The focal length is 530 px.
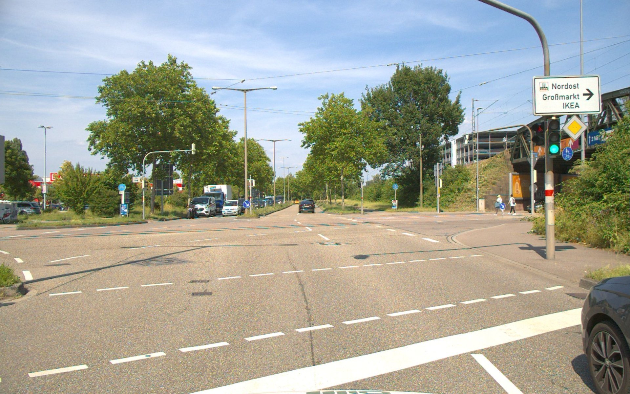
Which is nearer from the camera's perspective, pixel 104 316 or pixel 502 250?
pixel 104 316

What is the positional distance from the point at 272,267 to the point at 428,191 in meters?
53.0

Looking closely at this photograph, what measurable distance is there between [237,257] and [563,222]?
1049cm

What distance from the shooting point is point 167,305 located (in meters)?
7.34

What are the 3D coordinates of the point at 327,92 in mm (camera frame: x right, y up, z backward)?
(864, 11004, -60584)

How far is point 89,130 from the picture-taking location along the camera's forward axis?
4488 cm

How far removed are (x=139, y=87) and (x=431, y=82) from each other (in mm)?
33780

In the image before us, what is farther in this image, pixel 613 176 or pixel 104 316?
pixel 613 176

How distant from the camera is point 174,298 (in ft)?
25.8

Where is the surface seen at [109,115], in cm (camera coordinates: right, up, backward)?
(-1822, 642, -4573)

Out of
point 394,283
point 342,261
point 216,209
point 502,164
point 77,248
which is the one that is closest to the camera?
point 394,283

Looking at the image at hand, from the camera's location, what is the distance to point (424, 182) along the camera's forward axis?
6247 cm

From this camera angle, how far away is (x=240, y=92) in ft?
144

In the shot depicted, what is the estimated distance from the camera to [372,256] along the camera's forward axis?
43.1ft

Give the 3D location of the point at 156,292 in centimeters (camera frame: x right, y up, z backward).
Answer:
(-258, -149, -835)

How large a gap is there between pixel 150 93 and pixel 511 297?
4412 centimetres

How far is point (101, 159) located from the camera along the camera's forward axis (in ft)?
151

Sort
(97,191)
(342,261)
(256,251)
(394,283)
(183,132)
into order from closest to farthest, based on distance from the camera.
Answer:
(394,283)
(342,261)
(256,251)
(183,132)
(97,191)

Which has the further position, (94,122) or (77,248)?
(94,122)

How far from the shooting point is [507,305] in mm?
7424

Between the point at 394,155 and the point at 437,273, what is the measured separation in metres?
63.7

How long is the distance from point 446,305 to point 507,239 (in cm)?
1139

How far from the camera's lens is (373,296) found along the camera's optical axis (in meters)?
8.07
